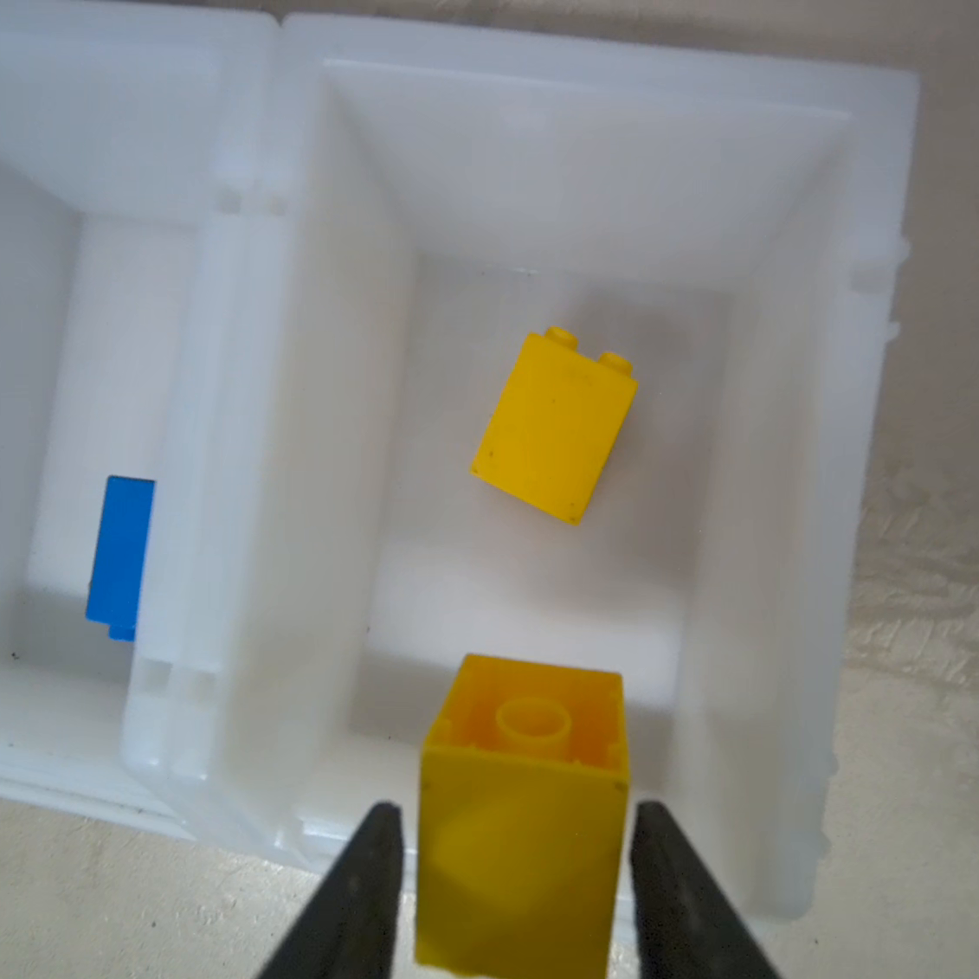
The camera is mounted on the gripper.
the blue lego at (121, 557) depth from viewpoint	17 cm.
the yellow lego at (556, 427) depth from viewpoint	15 cm.
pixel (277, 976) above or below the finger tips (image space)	Below.
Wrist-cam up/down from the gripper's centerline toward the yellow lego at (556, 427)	Up.
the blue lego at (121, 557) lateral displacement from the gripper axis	11 cm to the left.
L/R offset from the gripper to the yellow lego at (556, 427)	1 cm to the right.
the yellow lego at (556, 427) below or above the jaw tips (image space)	Above.
